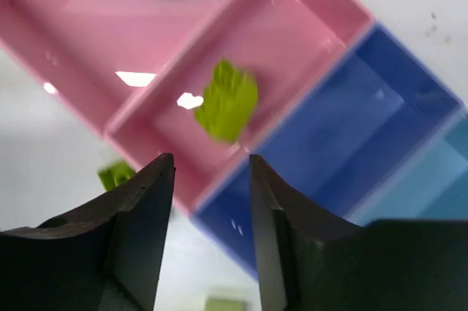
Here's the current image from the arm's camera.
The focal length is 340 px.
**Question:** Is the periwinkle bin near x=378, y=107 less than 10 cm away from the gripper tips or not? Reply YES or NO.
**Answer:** NO.

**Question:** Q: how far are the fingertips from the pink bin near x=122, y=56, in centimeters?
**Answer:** Approximately 16.5 cm.

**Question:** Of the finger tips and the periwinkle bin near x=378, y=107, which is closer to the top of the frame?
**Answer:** The periwinkle bin near x=378, y=107.

